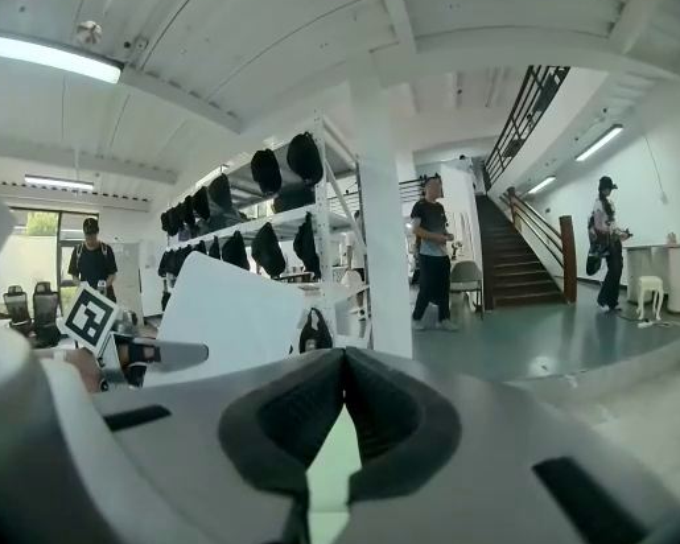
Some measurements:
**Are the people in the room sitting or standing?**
The people who can be seen clearly are standing.

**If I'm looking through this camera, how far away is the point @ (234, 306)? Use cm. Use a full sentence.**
The point @ (234, 306) has a depth from the camera of 28cm.

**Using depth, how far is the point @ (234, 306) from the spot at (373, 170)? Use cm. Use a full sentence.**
The direct distance between the point @ (234, 306) and the spot at (373, 170) works out to 118cm.

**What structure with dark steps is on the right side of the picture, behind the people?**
A staircase

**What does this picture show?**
A gripper's view of a bright, white-walled room with people standing around, shelves of black bags or similar dark items, and a staircase.

